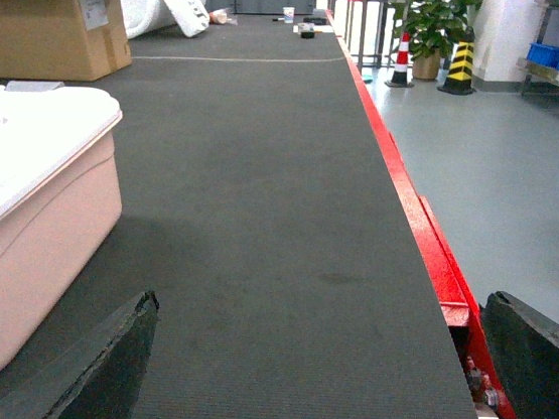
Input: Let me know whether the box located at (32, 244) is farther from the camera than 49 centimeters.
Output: no
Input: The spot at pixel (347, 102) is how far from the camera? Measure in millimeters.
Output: 991 millimeters
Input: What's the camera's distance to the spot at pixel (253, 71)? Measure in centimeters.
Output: 128.5 centimeters
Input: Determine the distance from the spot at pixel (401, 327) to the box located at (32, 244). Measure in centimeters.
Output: 32.3 centimeters
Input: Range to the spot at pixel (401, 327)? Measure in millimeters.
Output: 366 millimeters
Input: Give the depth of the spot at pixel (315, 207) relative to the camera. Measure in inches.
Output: 21.7 inches
